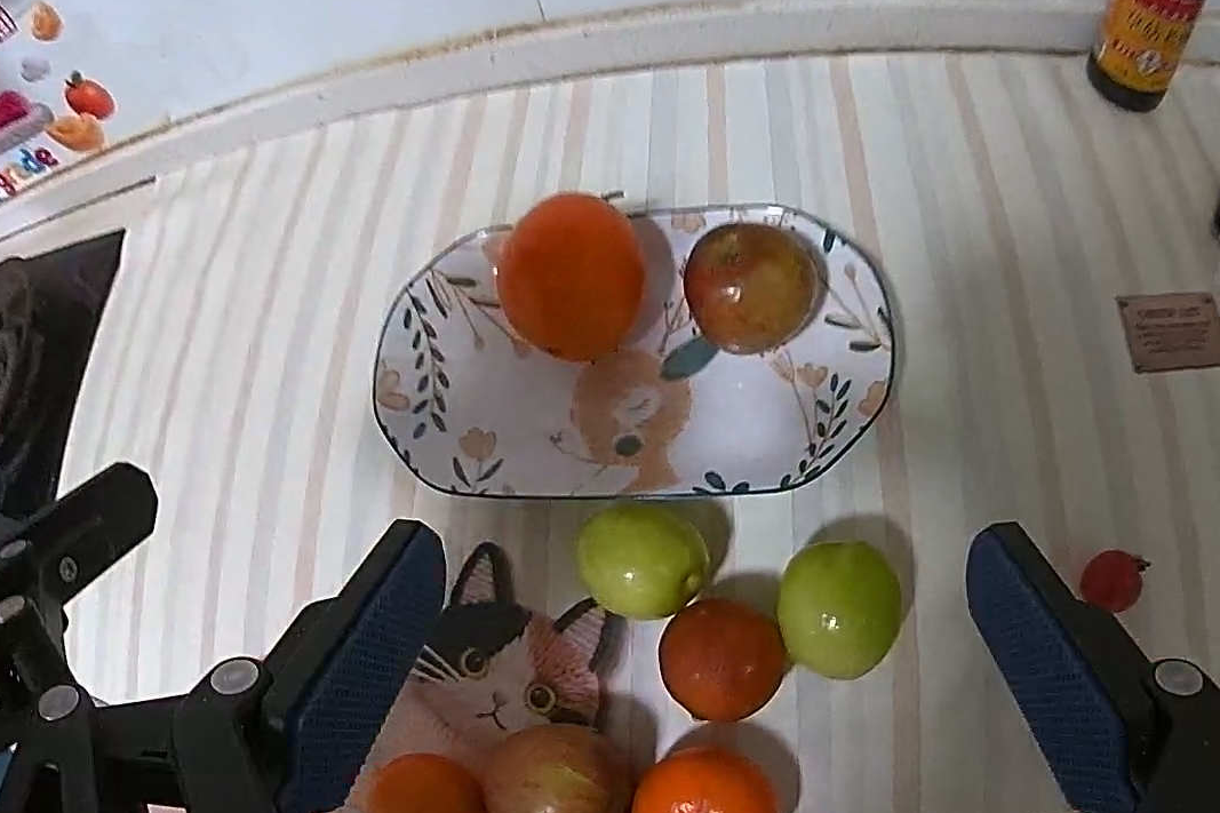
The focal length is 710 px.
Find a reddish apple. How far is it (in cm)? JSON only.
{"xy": [751, 287], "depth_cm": 32.8}
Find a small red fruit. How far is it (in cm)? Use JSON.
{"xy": [1115, 579], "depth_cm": 28.1}
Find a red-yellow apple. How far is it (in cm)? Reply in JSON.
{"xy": [557, 794], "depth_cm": 24.3}
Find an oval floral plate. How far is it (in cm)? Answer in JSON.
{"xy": [480, 462], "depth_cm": 35.6}
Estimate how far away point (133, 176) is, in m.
0.52
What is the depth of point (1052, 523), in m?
0.32
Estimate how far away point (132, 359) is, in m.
0.44
